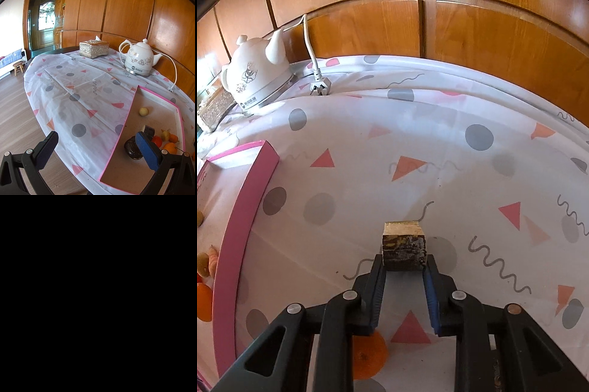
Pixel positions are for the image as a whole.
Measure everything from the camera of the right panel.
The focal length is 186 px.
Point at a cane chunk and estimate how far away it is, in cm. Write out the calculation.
Pixel: (403, 248)
Edge pixels: (381, 246), (425, 245)
Size in pixels = √((425 - 381)² + (246 - 245)²) = 44 px
True size ≈ 2.6 cm
Distance = focal length · true size / size in pixels = 186 · 2.6 / 44 = 11.0 cm
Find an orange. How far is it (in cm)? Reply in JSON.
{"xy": [369, 356], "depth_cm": 7.6}
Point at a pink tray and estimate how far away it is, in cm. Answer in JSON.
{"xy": [246, 217], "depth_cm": 12.7}
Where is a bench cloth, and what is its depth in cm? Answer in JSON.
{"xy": [468, 187], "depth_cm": 15.5}
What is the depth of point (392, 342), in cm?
10.3
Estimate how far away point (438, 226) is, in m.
0.140
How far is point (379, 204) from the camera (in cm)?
14.9
